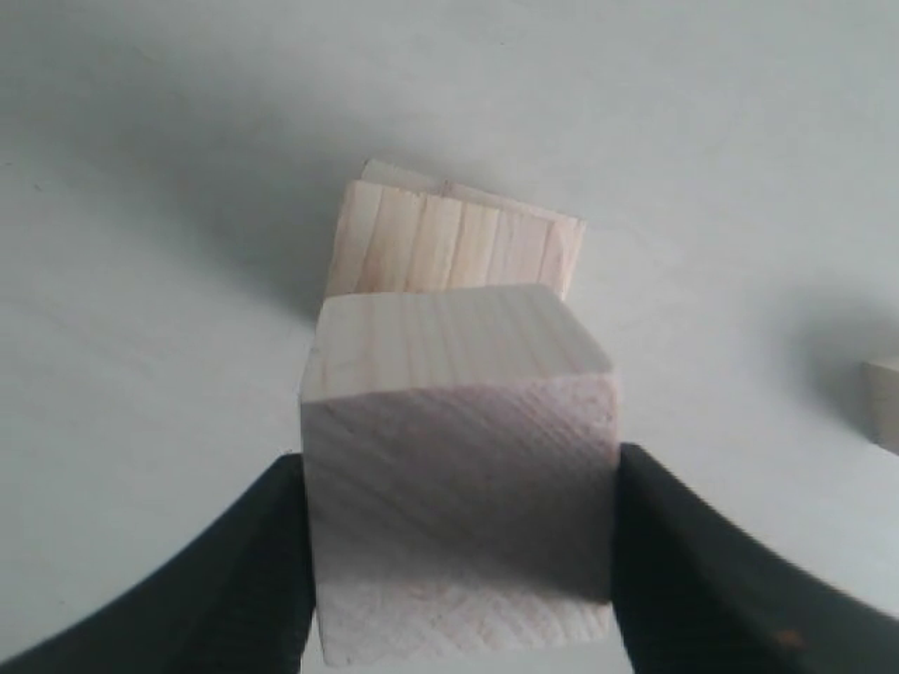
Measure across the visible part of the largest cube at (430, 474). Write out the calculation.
Real size ≈ 4.7 cm
Edges: (306, 482), (615, 464)
Size in pixels = sqrt((615 - 306)^2 + (482 - 464)^2) = 310 px
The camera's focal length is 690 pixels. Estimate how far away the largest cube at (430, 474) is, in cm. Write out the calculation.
Depth = focal length * real size / size in pixels = 690 * 4.7 / 310 = 10.5 cm
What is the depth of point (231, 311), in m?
0.33
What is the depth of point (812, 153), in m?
0.30
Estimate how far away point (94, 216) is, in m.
0.33
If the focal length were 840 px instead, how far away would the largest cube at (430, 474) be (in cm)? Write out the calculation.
Depth = focal length * real size / size in pixels = 840 * 4.7 / 310 = 12.7 cm
